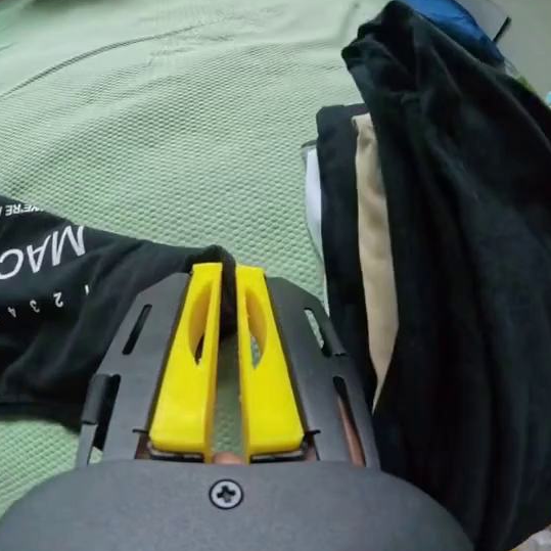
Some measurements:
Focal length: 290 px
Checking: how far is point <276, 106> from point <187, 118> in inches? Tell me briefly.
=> As the crow flies, point <276, 106> to point <187, 118> is 5.2 inches.
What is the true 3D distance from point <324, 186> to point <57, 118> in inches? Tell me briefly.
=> Taking depth into account, point <324, 186> and point <57, 118> are 16.6 inches apart.
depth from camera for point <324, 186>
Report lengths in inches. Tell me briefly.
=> Point <324, 186> appears at a camera distance of 11.4 inches.
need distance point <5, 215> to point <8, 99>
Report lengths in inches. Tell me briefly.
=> Point <5, 215> and point <8, 99> sit about 11.7 inches from each other.
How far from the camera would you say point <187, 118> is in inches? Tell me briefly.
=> The estimated depth of point <187, 118> from the camera is 14.0 inches.
